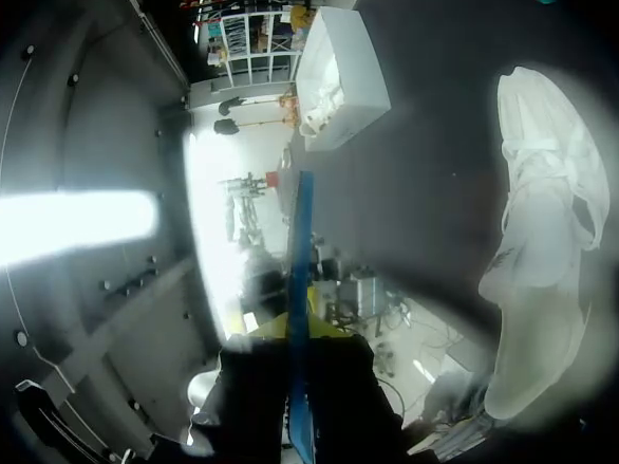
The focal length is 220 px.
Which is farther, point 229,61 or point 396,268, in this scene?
point 229,61

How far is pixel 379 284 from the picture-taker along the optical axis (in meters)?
1.933

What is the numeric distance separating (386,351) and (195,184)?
4793 mm

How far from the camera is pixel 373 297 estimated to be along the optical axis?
6.360 ft

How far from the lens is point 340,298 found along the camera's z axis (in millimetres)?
2187

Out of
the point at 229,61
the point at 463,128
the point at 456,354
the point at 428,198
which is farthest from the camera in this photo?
the point at 229,61

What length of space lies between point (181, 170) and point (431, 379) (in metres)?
5.617

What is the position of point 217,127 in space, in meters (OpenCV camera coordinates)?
(-1.963, -2.256, 4.119)

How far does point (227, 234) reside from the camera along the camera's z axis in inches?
61.68

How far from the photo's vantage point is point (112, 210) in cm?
184.5

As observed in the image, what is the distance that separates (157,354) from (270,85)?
6.050 meters

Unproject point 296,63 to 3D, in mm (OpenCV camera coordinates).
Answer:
(-228, -3436, 3612)

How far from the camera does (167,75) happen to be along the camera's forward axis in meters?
3.205

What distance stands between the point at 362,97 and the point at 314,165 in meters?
0.709

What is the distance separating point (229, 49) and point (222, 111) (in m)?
1.676

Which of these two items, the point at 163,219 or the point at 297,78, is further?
the point at 163,219

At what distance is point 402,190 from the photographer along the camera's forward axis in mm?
393

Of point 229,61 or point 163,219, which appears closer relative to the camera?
point 229,61

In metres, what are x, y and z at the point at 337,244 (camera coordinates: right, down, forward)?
(0.111, 0.050, 0.881)

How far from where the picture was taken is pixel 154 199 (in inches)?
145.62

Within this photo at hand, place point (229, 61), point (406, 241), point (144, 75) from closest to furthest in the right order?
point (406, 241) → point (144, 75) → point (229, 61)

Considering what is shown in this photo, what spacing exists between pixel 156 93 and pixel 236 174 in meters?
2.634

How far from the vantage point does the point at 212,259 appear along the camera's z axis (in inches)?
182.65
